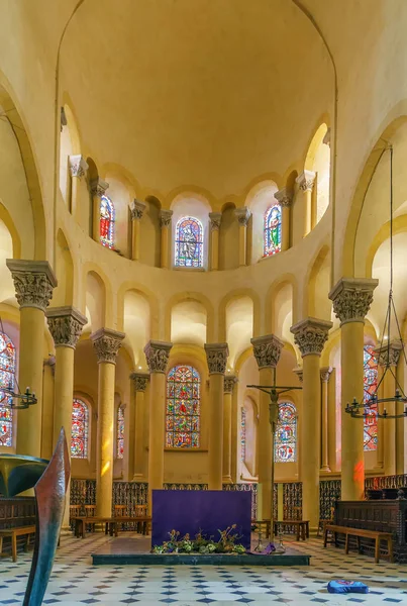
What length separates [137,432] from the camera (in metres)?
31.9

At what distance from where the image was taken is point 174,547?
46.3 ft

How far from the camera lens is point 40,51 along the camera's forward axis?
61.3 ft

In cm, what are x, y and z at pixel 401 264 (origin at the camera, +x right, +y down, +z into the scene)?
(656, -129, 2486)

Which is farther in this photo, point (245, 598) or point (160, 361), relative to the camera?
point (160, 361)

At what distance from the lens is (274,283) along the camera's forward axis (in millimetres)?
25438

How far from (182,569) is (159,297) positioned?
1457 cm

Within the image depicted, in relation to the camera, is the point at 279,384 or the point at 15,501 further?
the point at 279,384

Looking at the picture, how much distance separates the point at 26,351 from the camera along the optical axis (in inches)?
719

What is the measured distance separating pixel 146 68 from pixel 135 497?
1564 cm

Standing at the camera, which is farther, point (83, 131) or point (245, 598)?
point (83, 131)

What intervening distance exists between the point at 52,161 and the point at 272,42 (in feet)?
28.1

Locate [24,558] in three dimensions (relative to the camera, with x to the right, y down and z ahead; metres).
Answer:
(-3.59, 5.12, 15.07)

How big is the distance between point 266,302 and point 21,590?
16166 millimetres

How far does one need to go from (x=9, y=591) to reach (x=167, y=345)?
16.1m

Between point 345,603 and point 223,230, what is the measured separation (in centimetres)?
1956

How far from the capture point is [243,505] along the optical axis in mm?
14508

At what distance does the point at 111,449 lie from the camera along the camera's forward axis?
24828 mm

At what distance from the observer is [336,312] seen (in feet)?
64.3

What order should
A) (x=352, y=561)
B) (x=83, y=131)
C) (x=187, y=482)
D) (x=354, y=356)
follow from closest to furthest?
(x=352, y=561)
(x=354, y=356)
(x=83, y=131)
(x=187, y=482)

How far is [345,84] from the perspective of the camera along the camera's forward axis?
20.5 meters

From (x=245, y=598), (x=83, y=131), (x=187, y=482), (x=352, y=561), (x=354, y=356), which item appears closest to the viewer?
(x=245, y=598)

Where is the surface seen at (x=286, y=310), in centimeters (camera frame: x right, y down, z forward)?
(297, 27, 2694)
